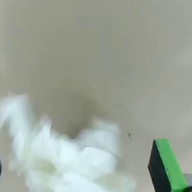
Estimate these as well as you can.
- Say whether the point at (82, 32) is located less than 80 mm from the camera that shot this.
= nope
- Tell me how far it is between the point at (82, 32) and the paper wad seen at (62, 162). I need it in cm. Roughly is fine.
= 7
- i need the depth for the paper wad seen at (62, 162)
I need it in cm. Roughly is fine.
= 15
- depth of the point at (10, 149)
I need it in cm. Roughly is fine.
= 19
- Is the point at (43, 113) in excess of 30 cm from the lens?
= nope
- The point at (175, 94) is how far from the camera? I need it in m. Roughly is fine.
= 0.17
